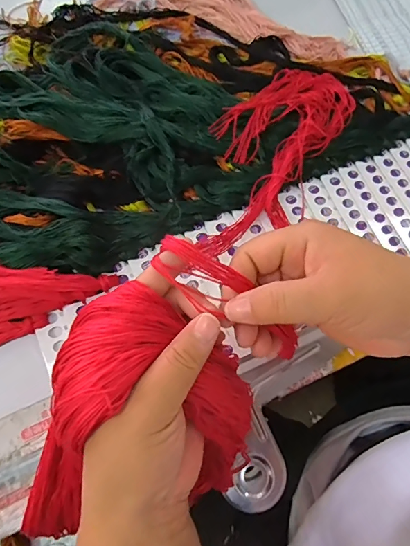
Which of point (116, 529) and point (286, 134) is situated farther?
point (286, 134)

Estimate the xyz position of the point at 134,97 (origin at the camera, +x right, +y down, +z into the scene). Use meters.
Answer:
(-0.076, -0.190, 0.414)

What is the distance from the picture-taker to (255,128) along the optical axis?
0.388 meters

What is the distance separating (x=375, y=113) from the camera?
16.37 inches

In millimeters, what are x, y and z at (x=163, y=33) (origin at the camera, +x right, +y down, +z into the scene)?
(-48, -282, 446)

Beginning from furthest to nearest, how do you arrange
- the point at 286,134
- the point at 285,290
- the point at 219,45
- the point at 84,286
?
the point at 219,45 → the point at 286,134 → the point at 84,286 → the point at 285,290

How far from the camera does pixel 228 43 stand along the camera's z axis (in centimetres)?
44.7

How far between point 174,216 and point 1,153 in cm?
17.5

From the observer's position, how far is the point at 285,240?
22.3 centimetres

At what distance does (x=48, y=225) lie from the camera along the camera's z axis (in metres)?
0.353

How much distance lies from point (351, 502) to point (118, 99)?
42.6 centimetres

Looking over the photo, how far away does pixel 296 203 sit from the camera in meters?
0.396

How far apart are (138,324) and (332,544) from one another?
22.1cm

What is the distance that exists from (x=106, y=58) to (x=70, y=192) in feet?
0.542

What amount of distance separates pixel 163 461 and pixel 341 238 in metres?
0.148

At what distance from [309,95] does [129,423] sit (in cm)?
35.3

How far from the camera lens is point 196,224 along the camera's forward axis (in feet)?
1.264

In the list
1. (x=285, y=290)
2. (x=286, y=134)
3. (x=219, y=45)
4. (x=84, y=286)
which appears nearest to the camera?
(x=285, y=290)

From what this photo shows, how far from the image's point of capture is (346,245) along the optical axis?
214mm

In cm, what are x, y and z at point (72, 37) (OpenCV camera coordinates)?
(-15.2, -27.0, 43.6)

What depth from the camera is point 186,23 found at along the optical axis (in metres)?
0.449

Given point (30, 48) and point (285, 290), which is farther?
point (30, 48)

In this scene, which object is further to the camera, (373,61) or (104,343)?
(373,61)
